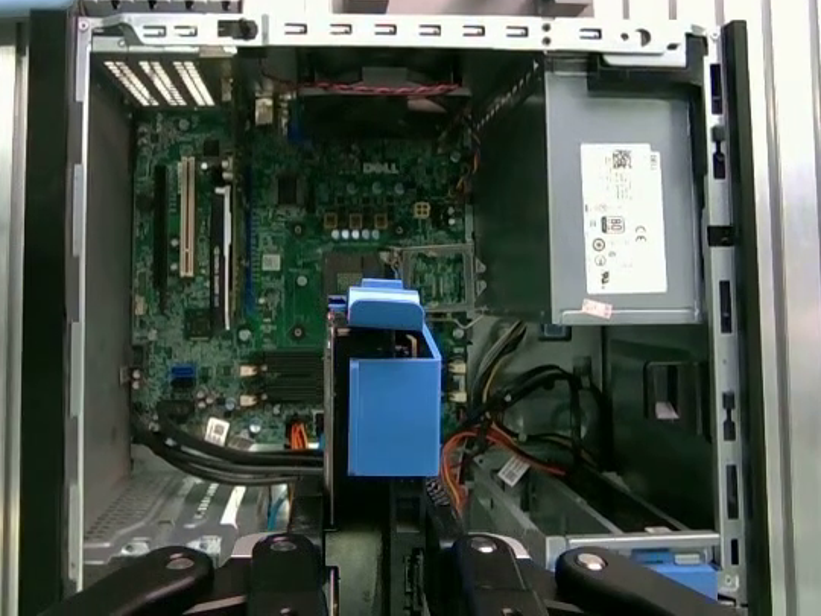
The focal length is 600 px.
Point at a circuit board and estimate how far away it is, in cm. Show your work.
Pixel: (260, 221)
Endpoints: (134, 272), (471, 282)
Span in the image = sqrt((471 - 134)^2 + (282 - 272)^2) = 337 px
Physical span ≈ 24.4 cm
Depth = focal length * physical span / span in the image = 600 * 24.4 / 337 = 43.4 cm
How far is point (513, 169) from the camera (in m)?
0.365
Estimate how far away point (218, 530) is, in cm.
32.4
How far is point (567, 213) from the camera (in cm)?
30.9
